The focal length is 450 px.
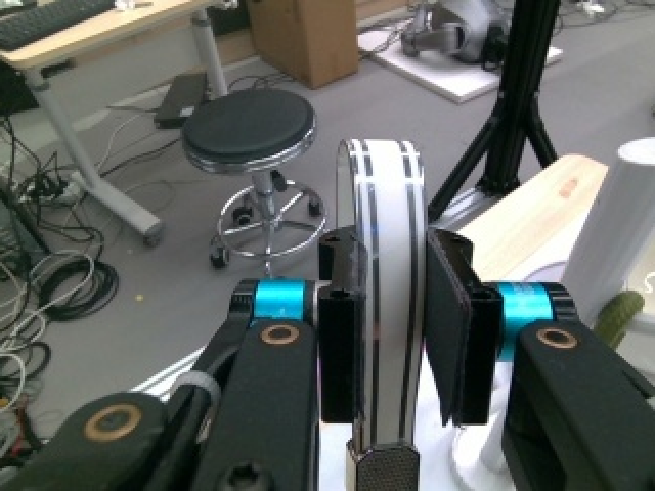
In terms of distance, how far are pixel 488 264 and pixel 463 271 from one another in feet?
1.301

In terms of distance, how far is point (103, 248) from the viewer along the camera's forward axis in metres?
1.431

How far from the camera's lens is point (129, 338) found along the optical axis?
3.875 ft

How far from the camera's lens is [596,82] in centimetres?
199.1

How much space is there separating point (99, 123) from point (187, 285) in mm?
1149

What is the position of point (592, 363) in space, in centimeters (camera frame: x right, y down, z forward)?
(3.8, 1.7, 6.2)

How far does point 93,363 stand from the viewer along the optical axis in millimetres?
1139

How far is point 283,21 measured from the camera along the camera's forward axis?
2024 mm

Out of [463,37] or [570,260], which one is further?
[463,37]

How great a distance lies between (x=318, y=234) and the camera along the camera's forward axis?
1227 millimetres

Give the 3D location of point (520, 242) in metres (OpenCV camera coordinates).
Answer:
(0.210, -0.003, 0.473)

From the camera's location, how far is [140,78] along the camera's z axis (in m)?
1.675

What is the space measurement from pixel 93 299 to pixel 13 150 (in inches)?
21.13

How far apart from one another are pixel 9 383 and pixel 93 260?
0.391 m

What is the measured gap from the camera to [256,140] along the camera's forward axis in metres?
0.991

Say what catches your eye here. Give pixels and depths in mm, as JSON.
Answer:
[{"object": "round black stool", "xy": [248, 127], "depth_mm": 1033}, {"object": "white post", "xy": [637, 215], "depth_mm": 131}]

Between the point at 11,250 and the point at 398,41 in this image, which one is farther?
the point at 398,41

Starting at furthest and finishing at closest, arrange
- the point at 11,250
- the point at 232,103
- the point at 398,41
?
the point at 398,41 > the point at 11,250 > the point at 232,103
